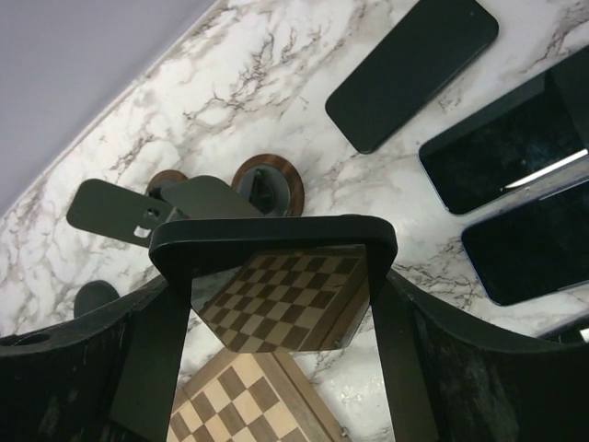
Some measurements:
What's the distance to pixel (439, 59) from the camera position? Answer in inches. 11.9 in.
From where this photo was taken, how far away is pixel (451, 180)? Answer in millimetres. About 302 mm from the camera.
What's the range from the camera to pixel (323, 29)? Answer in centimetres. 35.6 cm or so.
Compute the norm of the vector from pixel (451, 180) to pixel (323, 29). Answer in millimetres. approx 195 mm
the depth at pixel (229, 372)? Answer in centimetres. Depth: 40.8 cm.
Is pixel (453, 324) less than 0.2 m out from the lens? Yes
